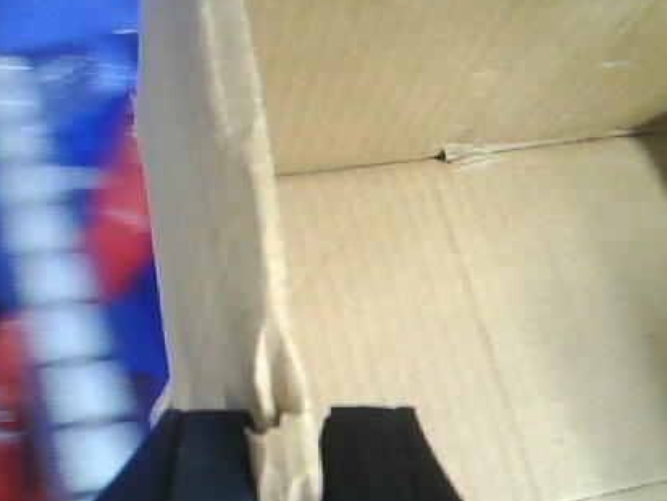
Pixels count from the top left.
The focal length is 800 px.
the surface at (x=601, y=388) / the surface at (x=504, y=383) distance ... 4.2 centimetres
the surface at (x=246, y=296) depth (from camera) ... 10.9 centimetres
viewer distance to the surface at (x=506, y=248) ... 35.8 centimetres
